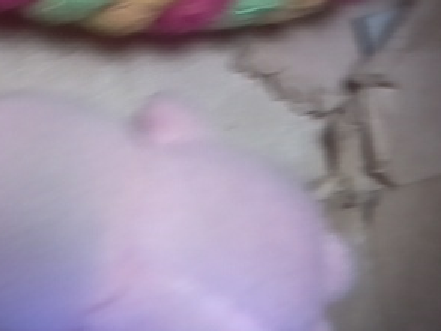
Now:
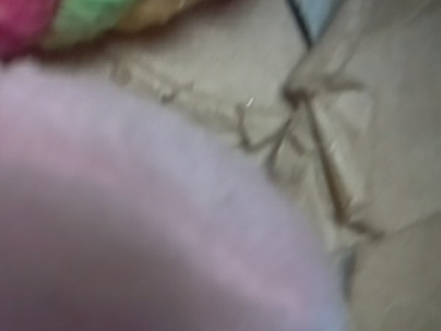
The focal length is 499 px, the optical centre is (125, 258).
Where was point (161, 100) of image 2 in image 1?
[268, 74]
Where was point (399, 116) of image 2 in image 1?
[417, 109]
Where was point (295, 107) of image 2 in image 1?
[353, 93]
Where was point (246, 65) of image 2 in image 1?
[324, 60]
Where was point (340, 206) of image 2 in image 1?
[371, 161]
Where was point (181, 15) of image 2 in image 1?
[290, 21]
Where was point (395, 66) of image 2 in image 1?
[419, 76]
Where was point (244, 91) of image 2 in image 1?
[320, 77]
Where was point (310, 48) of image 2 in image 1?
[369, 56]
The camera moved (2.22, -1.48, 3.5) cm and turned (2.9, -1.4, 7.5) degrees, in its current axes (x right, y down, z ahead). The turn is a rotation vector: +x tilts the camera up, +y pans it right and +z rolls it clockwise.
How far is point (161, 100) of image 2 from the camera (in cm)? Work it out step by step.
Same point in image 1: (268, 74)
Lens distortion: small
With the camera's turn undone = (268, 74) rotated by (-2.9, 1.4, -7.5) degrees = (255, 83)
Disparity in x = 255 - 161 = 94 px
Pixels from centre = 255 - 125 = 130 px
Depth = (focal length × move right - pixels from centre × move ahead) / disparity = (499 × 2.22 - 130 × 3.5) / 94 = (1107.78 - 455) / 94 = 652.78 / 94 = 6.9 cm
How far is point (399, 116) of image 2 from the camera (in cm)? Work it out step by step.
Same point in image 1: (417, 109)
Lens distortion: too large to triangulate
Estimated depth ≈ 6.9 cm
